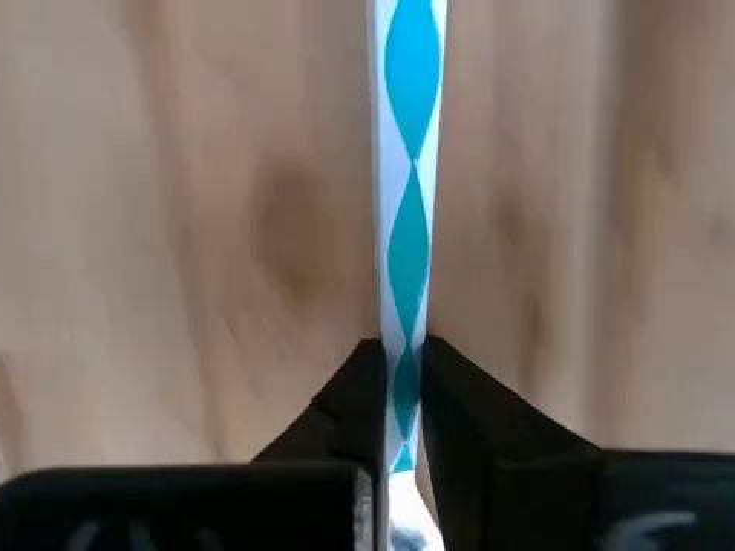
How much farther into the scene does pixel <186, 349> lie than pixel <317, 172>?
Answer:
22 millimeters
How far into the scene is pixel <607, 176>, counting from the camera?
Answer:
91 millimeters
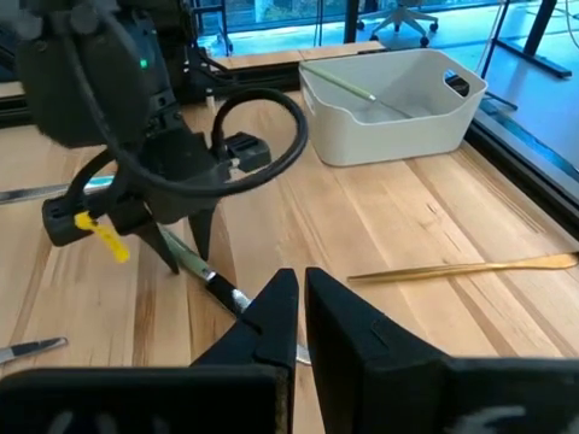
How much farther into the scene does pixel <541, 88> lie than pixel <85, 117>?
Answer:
2455 millimeters
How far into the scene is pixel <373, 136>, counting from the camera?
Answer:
449 millimeters
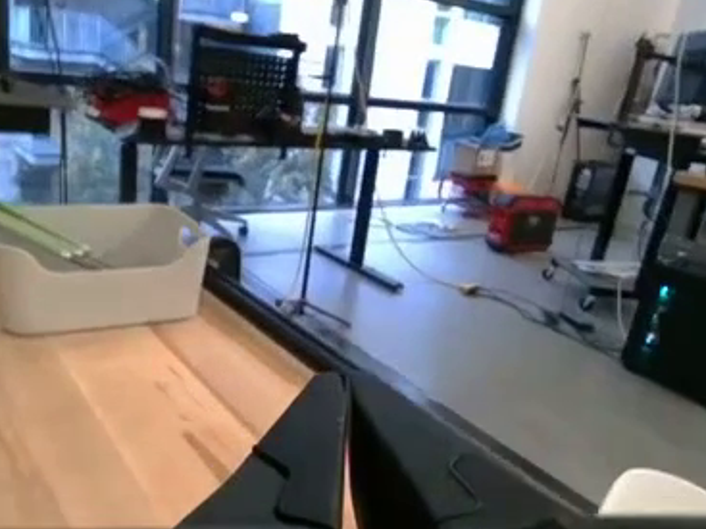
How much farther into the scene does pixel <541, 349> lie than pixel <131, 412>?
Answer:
2579 millimeters
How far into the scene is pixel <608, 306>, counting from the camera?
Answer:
3676 millimeters
